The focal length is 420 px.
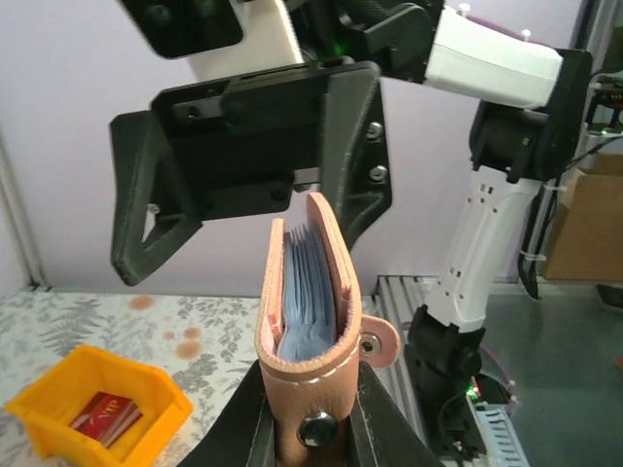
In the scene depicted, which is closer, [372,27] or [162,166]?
[162,166]

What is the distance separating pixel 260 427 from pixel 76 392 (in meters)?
0.620

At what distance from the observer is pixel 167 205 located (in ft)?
0.666

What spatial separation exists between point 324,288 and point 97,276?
91.7 cm

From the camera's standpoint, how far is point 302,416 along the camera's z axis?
64 mm

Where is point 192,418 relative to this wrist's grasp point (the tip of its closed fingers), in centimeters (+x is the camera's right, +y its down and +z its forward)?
(-16.3, 21.9, 47.5)

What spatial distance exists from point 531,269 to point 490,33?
0.632 metres

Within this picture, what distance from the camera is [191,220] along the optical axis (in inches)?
8.37

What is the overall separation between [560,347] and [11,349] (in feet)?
2.973

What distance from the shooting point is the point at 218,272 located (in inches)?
34.74

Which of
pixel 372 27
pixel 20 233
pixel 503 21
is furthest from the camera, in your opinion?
pixel 20 233

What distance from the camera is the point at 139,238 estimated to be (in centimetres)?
16.2

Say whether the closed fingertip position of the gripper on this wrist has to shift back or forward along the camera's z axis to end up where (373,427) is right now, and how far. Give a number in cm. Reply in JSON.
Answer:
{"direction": "back", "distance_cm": 3.1}

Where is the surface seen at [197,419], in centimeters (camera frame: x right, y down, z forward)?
(-15.6, 25.3, 56.8)

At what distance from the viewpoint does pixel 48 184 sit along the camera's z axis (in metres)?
0.790

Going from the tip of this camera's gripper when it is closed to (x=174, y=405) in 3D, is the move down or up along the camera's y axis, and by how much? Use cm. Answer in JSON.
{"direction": "down", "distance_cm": 18.7}

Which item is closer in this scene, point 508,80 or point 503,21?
point 508,80

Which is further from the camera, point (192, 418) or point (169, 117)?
point (192, 418)

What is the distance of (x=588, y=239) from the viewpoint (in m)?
0.833

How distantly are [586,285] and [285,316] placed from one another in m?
0.977

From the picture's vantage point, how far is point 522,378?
64.2 cm

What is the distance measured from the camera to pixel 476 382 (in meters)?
0.627

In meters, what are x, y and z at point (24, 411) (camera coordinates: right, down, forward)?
(-0.335, 0.207, 0.481)

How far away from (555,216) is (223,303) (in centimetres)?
66.7

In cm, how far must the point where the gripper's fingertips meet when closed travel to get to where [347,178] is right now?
7.5

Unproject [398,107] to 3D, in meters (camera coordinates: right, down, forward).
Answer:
(0.151, -0.219, 0.732)

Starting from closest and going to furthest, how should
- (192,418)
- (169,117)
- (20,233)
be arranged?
(169,117) → (192,418) → (20,233)
